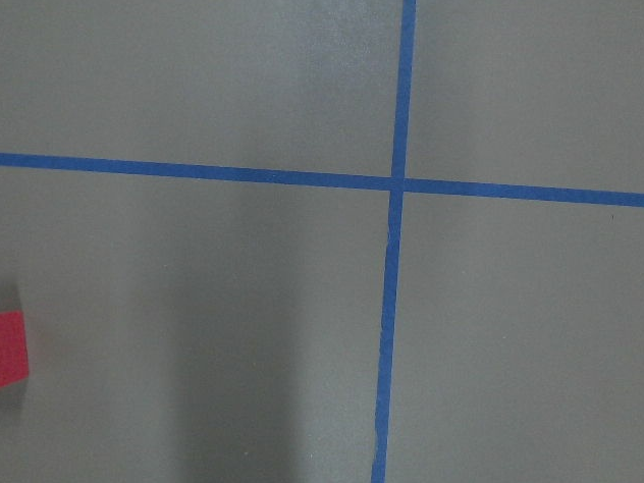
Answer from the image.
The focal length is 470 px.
Q1. What's the depth of the surface at (584, 151) in this frame in inches?
A1. Around 14.0 inches.

Q2. how far between the surface at (48, 415) and the surface at (584, 151)
(in inches)
A2. Around 17.9 inches.

Q3. Estimate how far from the lens the surface at (268, 11) is. (in inches)
A3. Around 14.1 inches.

Q4. What's the distance between the surface at (546, 97) and the surface at (27, 421) in inches?
A4. Around 18.4 inches.

Q5. Give the depth of the surface at (48, 415) relative to the camera. (in inches)
A5. Around 14.1 inches.

Q6. distance from the surface at (268, 11) to the surface at (361, 126) in inches?
A6. Around 4.5 inches.

Q7. Tell me the distance from the camera to the surface at (361, 126). (in inches)
A7. Around 14.1 inches.

Q8. Is the surface at (99, 172) in excess of 30 inches from the lens?
A8. No.

